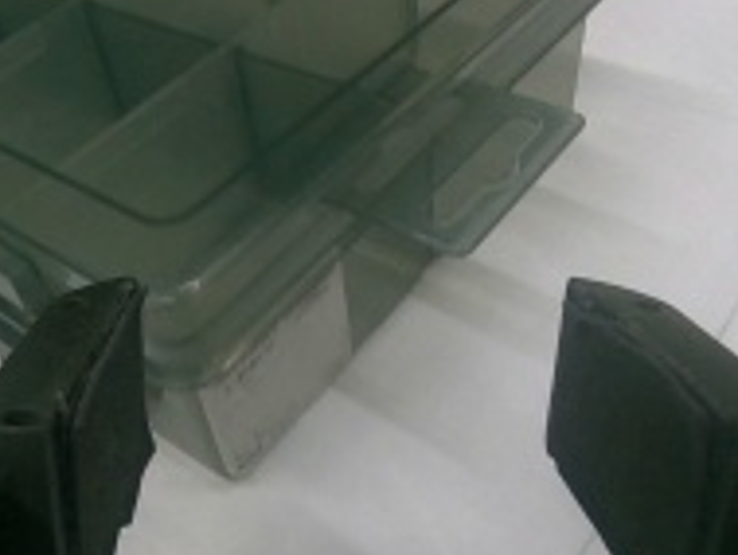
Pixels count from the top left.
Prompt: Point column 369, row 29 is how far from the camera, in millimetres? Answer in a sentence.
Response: The estimated depth of point column 369, row 29 from the camera is 202 millimetres.

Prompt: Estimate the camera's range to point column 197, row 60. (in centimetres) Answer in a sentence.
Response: The distance between the lens and point column 197, row 60 is 18.2 centimetres.

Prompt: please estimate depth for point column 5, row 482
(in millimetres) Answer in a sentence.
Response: From the viewpoint of this photo, point column 5, row 482 is 67 millimetres away.

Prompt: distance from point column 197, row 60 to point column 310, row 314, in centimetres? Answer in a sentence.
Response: The actual distance between point column 197, row 60 and point column 310, row 314 is close to 7.1 centimetres.

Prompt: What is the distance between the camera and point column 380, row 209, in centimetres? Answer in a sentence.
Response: The camera sees point column 380, row 209 at a depth of 14.4 centimetres.

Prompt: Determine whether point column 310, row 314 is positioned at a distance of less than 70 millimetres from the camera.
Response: No

